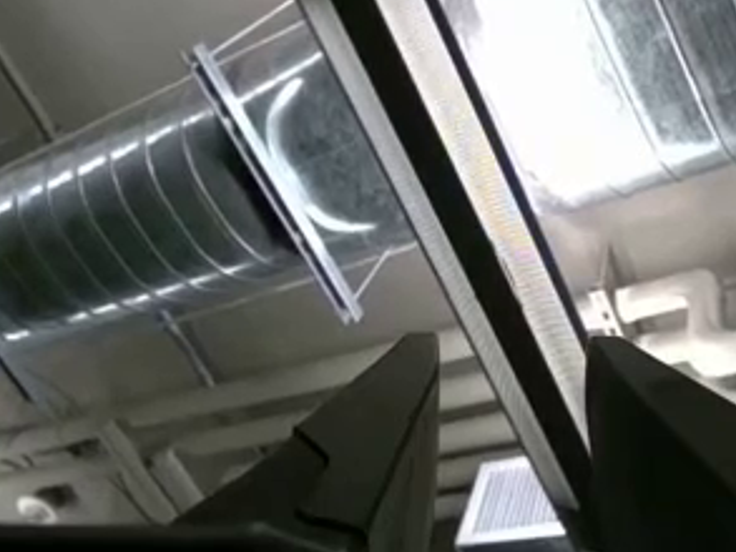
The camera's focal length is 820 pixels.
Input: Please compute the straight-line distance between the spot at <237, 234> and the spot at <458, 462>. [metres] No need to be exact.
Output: Approximately 1.4 meters
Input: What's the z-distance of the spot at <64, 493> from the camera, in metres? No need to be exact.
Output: Approximately 3.0 meters
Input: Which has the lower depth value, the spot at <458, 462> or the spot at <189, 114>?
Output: The spot at <189, 114>
